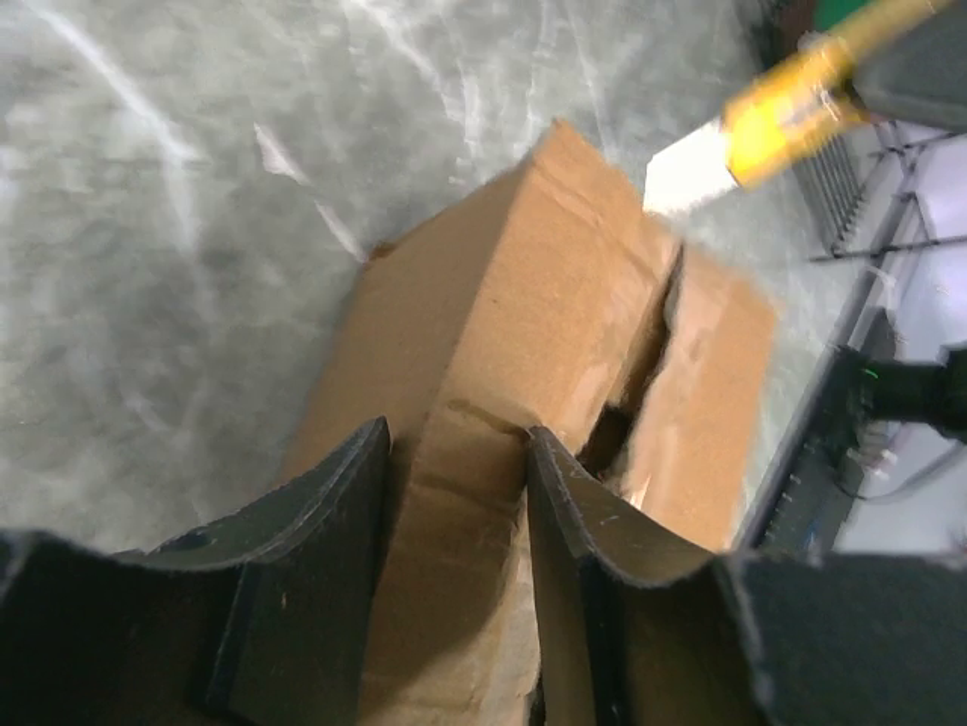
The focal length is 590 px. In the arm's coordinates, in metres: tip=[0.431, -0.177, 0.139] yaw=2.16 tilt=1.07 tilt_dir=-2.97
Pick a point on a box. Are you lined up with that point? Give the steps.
Box: at (508, 318)
Going straight down, the gripper lands at: (458, 437)
Gap right in the image ≈ 0.007 m
Gap up in the image ≈ 0.030 m
Image right, in the arm's axes = (cos(yaw), sin(yaw)) = (cos(2.16), sin(2.16)) = (-0.556, 0.831)
Image up, in the arm's axes = (-sin(yaw), cos(yaw)) = (-0.831, -0.556)
Move = gap right × image right + gap up × image up = 0.007 × (-0.556, 0.831) + 0.030 × (-0.831, -0.556) = (-0.029, -0.011) m
Goal = tip + move = (0.431, -0.177) + (-0.029, -0.011) = (0.402, -0.188) m
Length of the move = √((-0.029)² + (-0.011)²) = 0.031 m
Lined up (within 0.02 m)? 0.031 ≥ 0.02, so no
